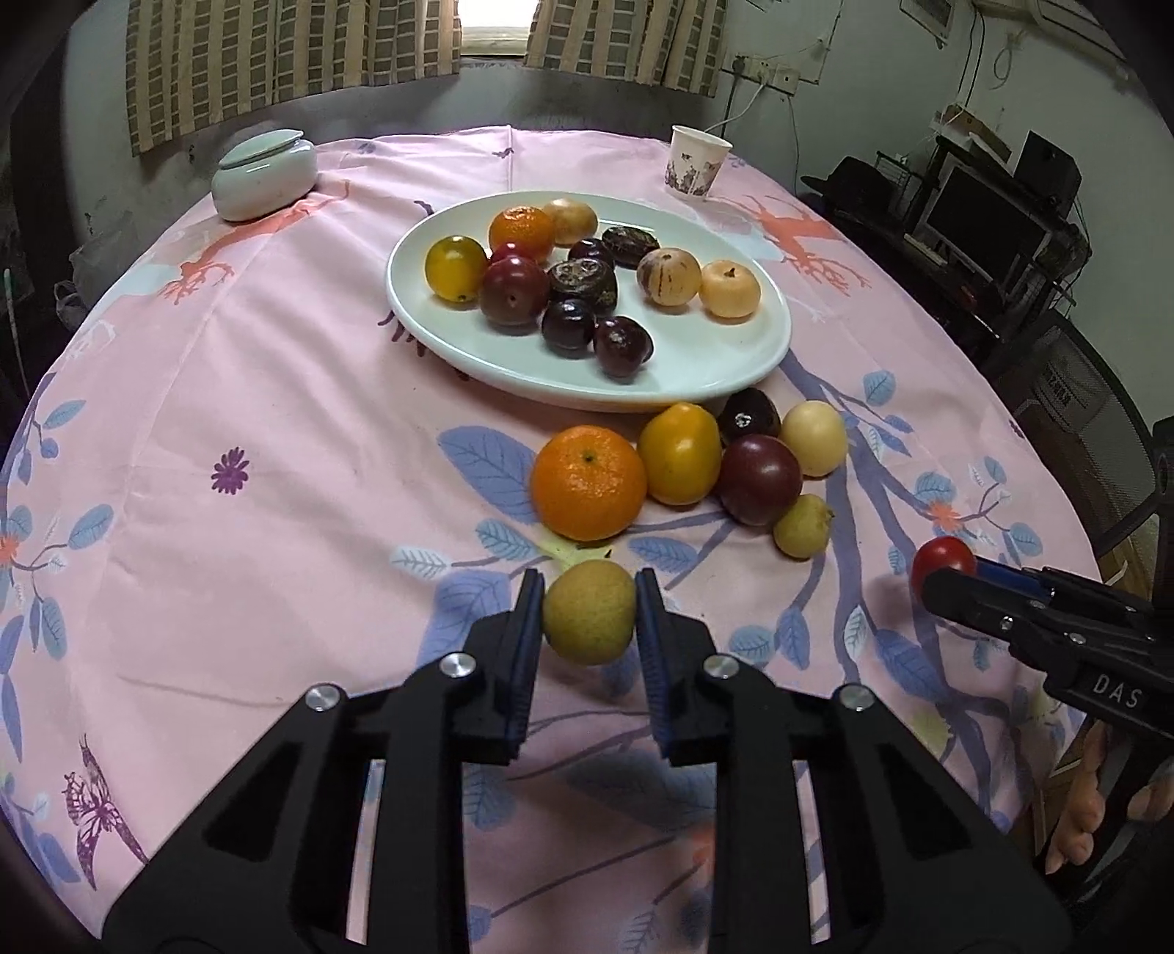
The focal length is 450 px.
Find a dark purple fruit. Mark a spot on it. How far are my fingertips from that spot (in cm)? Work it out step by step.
Where the fingertips would meet: pixel (585, 583), depth ≈ 13.1 cm
Dark purple fruit: pixel (569, 323), depth ≈ 22.2 cm
Ahead = object depth - fingertip depth = 22.2 - 13.1 = 9.1 cm
Right of the fingertips ≈ -0.9 cm
Down from the fingertips ≈ -10.7 cm
Straight-line distance = sqrt(ahead^2 + right^2 + down^2) = sqrt(9.1^2 + (-0.9)^2 + (-10.7)^2) = 14.1 cm
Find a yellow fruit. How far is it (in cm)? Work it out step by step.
Position in the image: (679, 445)
Opposite edges: (669, 408), (694, 503)
Span in the image = sqrt((694 - 669)^2 + (503 - 408)^2) = 98 px
Physical span ≈ 4.0 cm
Distance from the camera = focal length * physical span / span in the image = 450 * 4.0 / 98 = 18.4 cm
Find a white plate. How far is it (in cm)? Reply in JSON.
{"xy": [703, 359], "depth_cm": 25.4}
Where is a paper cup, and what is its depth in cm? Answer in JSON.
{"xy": [698, 153], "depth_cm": 40.0}
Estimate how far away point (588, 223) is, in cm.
30.7
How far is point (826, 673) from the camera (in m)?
0.154
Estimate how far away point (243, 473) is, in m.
0.171
